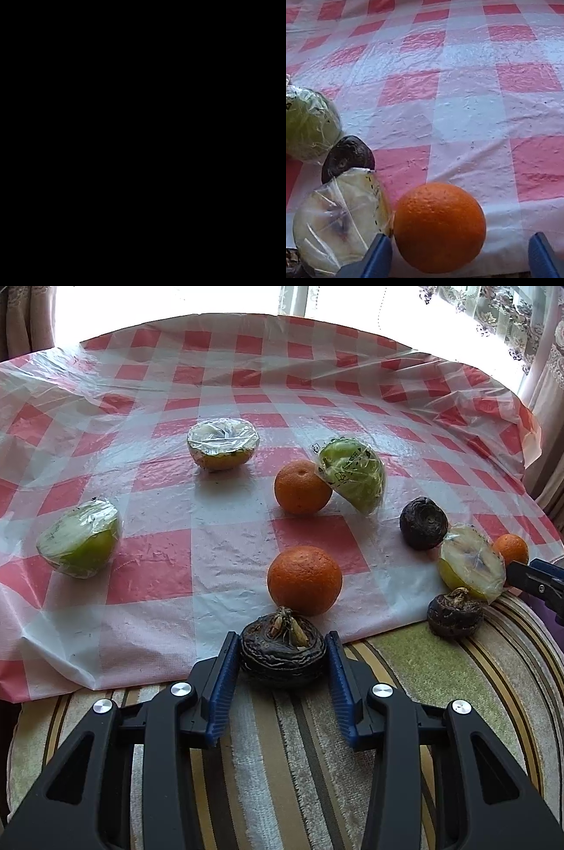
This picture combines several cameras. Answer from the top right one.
Question: width check, the orange at (x=439, y=228) vs 1.9cm: is it wider
Answer: Yes

Question: distance from camera to the checked plastic cloth at (x=507, y=78)? (Unit: centimetres)
Answer: Close to 24.7cm.

Question: what's the real distance the checked plastic cloth at (x=507, y=78) to the orange at (x=439, y=228)
(Unit: centimetres)
Answer: ~17.9cm

